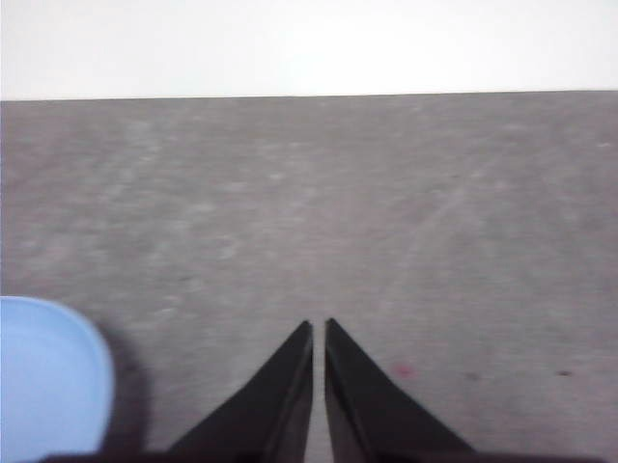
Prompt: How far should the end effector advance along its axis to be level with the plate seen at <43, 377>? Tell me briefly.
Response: Around 95 millimetres forward.

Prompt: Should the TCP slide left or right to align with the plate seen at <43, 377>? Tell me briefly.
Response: Hmm, left.

